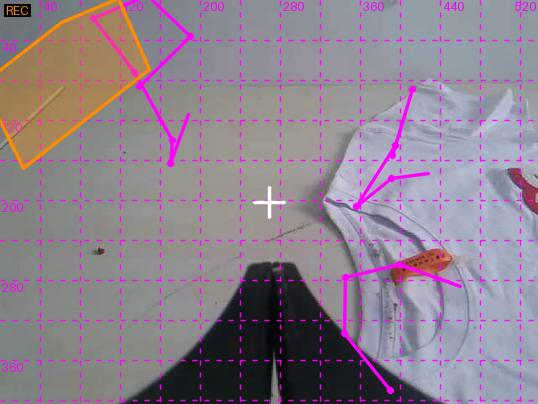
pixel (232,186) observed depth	0.453 m
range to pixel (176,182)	0.463 m
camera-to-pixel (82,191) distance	0.452 m
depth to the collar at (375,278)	0.341 m
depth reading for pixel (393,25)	0.609 m
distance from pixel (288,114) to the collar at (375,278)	0.310 m
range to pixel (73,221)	0.412 m
